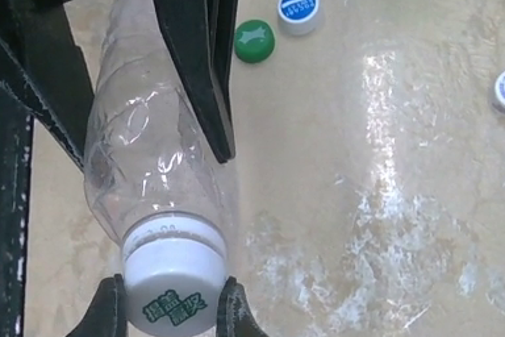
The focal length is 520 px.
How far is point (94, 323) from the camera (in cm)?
10.8
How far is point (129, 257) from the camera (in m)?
0.15
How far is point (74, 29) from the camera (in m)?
0.43
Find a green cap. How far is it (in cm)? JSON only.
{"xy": [254, 34], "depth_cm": 37.0}
